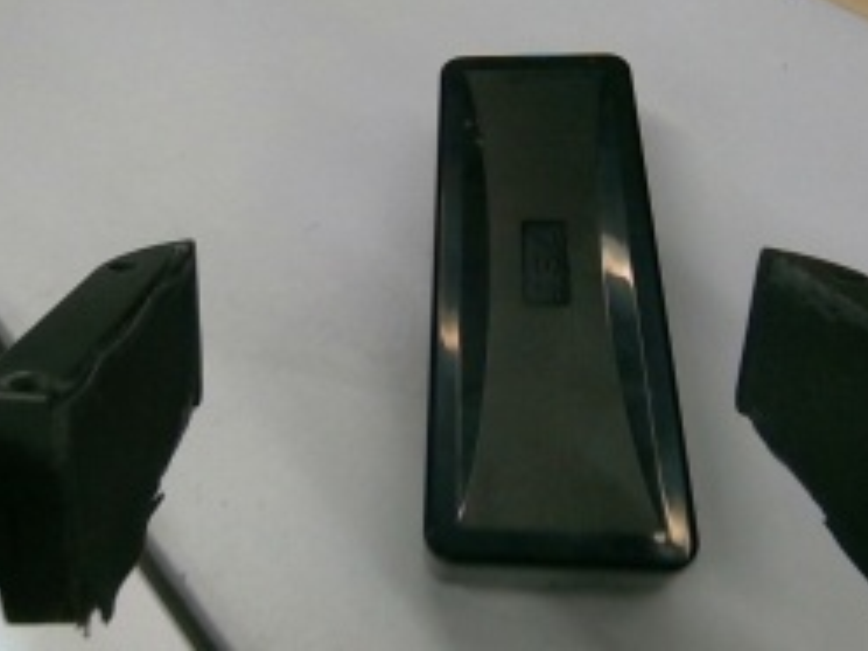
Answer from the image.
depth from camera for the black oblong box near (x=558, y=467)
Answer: 143 mm
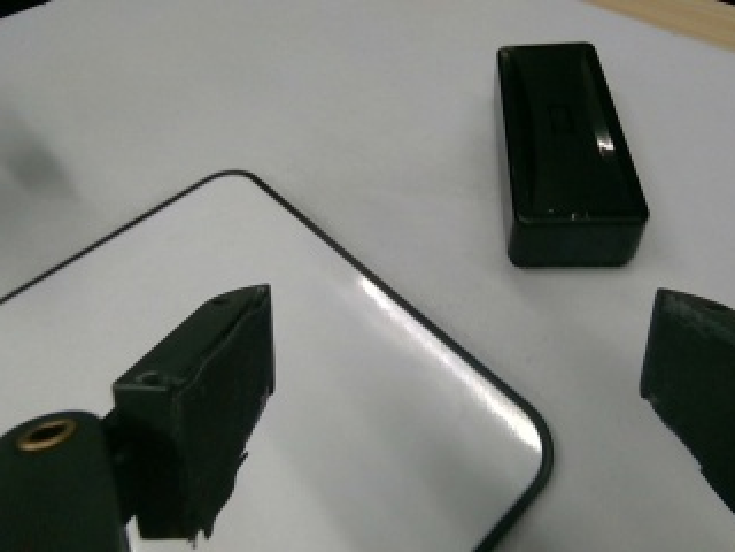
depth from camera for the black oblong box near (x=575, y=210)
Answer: 185 mm
